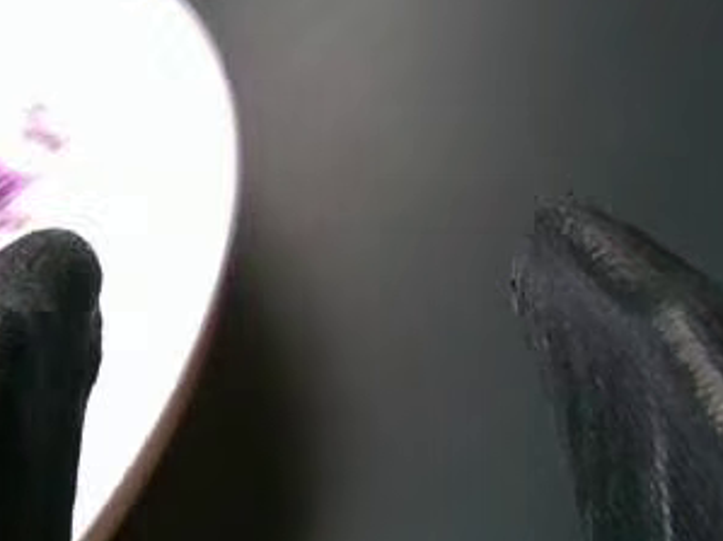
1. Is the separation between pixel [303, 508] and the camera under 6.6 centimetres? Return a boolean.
False
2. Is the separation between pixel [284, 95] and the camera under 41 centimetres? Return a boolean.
True
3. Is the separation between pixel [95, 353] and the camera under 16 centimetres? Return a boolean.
True
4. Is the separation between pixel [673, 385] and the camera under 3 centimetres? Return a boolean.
False
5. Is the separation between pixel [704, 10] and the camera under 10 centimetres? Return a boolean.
False
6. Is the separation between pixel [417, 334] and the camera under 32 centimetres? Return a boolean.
True
